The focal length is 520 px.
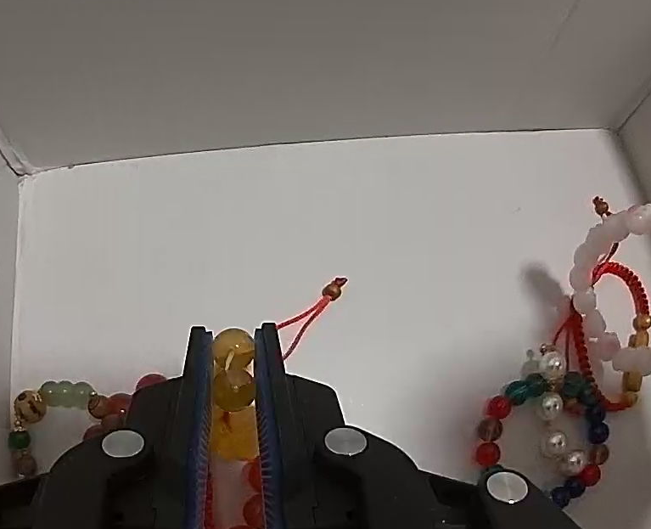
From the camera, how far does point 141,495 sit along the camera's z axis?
69 mm

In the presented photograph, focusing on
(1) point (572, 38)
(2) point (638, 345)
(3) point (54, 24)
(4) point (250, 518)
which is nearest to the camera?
(3) point (54, 24)

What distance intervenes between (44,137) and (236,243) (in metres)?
0.090

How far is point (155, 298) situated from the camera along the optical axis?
0.635 feet

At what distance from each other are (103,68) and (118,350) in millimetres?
104

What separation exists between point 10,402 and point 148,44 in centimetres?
14.1

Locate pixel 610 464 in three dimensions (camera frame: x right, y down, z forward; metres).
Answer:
(0.131, 0.090, 0.198)

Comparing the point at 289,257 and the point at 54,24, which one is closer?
the point at 54,24

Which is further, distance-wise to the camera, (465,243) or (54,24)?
(465,243)

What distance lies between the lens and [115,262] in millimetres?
195

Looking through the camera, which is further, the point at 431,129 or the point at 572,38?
the point at 431,129

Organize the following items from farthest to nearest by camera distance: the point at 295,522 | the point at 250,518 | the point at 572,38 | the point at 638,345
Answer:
1. the point at 638,345
2. the point at 572,38
3. the point at 250,518
4. the point at 295,522

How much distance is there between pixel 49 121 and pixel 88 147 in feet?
0.078

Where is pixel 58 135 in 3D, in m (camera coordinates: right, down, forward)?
(-0.106, -0.051, 0.184)

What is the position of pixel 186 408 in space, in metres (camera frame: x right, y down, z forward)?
(-0.024, 0.026, 0.089)

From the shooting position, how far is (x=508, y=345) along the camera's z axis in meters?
0.210

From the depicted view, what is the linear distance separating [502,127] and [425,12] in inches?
3.90

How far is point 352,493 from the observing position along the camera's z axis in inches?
2.94

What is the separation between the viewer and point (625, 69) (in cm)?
21.8

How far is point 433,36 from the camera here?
179mm

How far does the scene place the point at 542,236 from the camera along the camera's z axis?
23.3 centimetres

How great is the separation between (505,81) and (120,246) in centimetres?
18.0

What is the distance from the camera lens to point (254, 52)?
170 millimetres
